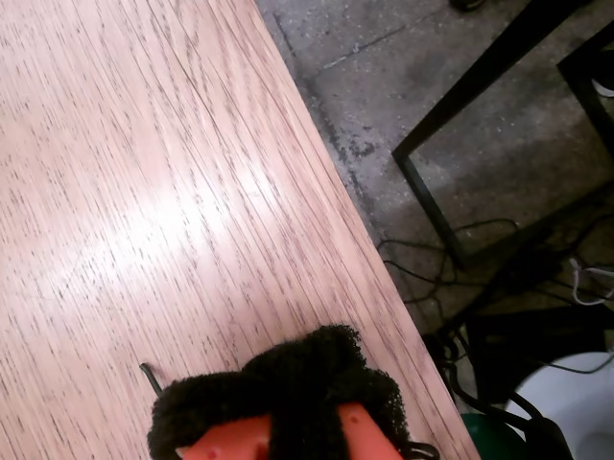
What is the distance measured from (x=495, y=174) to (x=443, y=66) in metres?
0.232

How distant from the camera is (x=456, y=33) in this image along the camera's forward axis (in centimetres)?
63.1

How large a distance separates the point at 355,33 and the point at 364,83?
0.099 meters

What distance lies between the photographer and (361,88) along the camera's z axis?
2.097 ft

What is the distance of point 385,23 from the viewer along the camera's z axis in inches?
24.98

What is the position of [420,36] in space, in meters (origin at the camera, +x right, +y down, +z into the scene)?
(0.273, -0.374, 0.633)

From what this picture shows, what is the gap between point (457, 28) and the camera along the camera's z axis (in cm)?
63.1

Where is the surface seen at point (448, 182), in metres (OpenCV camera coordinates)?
(0.325, -0.090, 0.630)

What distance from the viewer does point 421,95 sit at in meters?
0.637

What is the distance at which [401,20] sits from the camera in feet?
2.078

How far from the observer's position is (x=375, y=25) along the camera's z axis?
2.084ft

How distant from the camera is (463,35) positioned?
2.070 feet

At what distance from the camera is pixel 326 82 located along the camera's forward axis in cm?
64.1

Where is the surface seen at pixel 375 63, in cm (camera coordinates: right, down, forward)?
(18.7, -32.3, 63.7)

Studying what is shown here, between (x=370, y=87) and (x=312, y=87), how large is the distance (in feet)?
0.374
